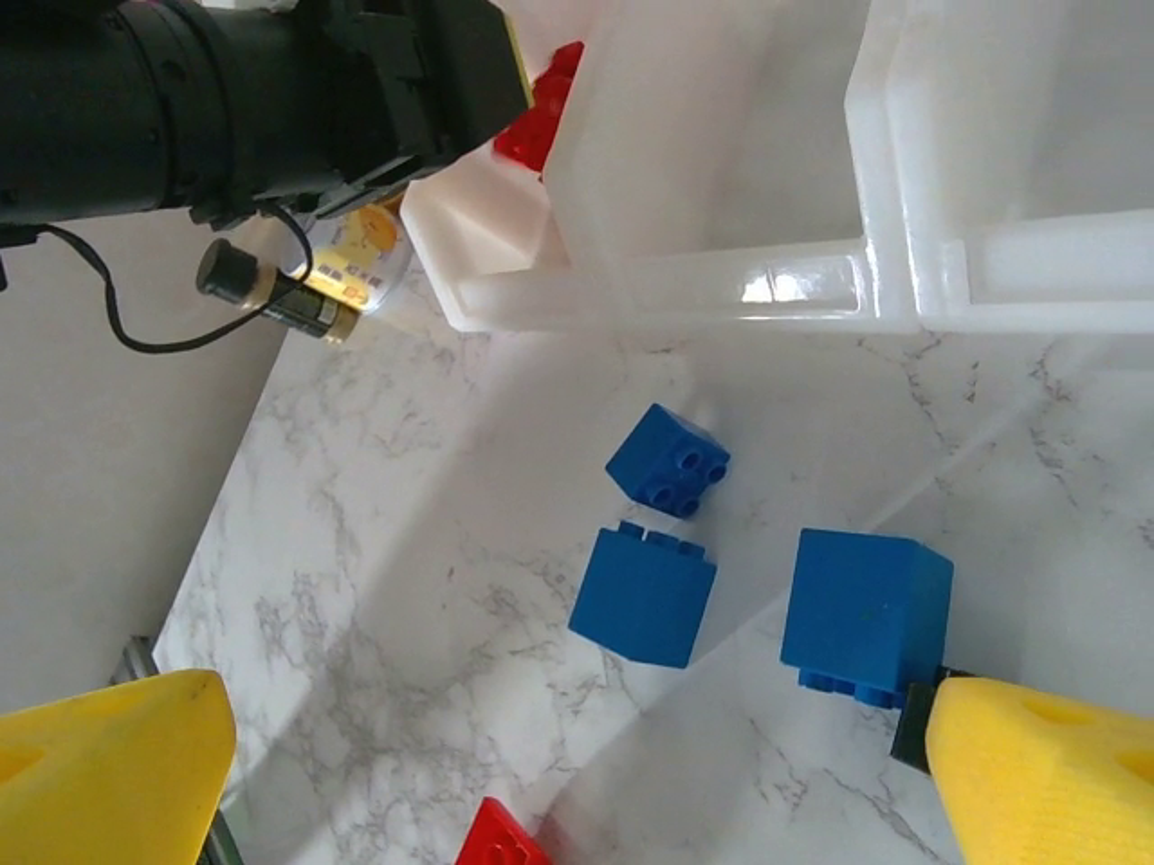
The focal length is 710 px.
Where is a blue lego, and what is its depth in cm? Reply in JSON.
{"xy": [868, 617], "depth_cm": 18.1}
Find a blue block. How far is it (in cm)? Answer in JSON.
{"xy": [642, 595], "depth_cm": 23.4}
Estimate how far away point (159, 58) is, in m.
0.190
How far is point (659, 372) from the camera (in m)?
0.304
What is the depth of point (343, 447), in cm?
48.7
